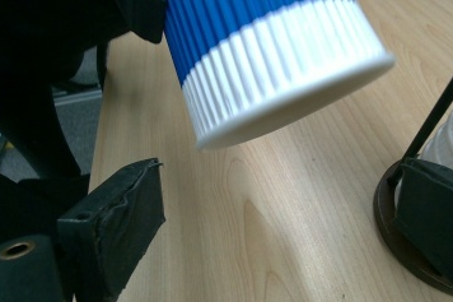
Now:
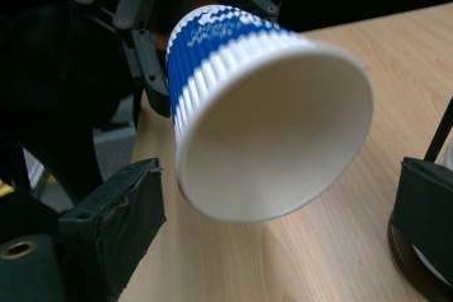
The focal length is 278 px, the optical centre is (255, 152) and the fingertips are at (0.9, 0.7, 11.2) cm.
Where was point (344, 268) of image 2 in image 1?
[328, 241]
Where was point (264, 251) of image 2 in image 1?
[245, 224]
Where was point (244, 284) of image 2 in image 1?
[225, 259]
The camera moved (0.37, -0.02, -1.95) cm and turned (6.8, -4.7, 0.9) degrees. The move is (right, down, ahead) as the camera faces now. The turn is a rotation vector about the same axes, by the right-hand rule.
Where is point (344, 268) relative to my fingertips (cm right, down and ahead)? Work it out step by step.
In image 1: (328, 241)
Lens distortion: small
Without the rotation = (328, 241) rotated by (-6.8, 4.7, -0.9) degrees = (359, 281)
Parallax in x = 359 − 344 = 15 px
Pixels from centre = 359 − 255 = 104 px
Depth = (focal length × move right − pixels from centre × move ahead) / parallax = (278 × 0.37 − 104 × (-1.95)) / 15 = (102.86 − (-202.8)) / 15 = 305.66 / 15 = 20.4 cm
Right of the camera = (x − centre x) × depth / focal length = (344 − 255) × 20.4 / 278 = 6.5 cm
Down from the camera = (y − centre y) × depth / focal length = (268 − 152) × 20.4 / 278 = 8.5 cm
Offset = (right, down, depth) − fingertips = (6.5, 8.5, 20.4) − (0.9, 0.7, 11.2) = (5.6, 7.8, 9.2) cm
Would the fingertips close on that exact spot? no
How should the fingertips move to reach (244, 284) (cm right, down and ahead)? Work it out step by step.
In image 1: (225, 259)
Lens distortion: small
Without the rotation = (225, 259) rotated by (-6.8, 4.7, -0.9) degrees = (249, 298)
Parallax in y = 298 − 284 = 14 px
Pixels from centre = 298 − 152 = 146 px
Depth = (focal length × move down − pixels from centre × move ahead) / parallax = (278 × (-0.02) − 146 × (-1.95)) / 14 = (-5.56 − (-284.7)) / 14 = 279.14 / 14 = 19.9 cm
Right of the camera = (x − centre x) × depth / focal length = (244 − 255) × 19.9 / 278 = -0.8 cm
Down from the camera = (y − centre y) × depth / focal length = (284 − 152) × 19.9 / 278 = 9.4 cm
Offset = (right, down, depth) − fingertips = (-0.8, 9.4, 19.9) − (0.9, 0.7, 11.2) = (-1.7, 8.7, 8.7) cm
Would the fingertips close on that exact spot? no
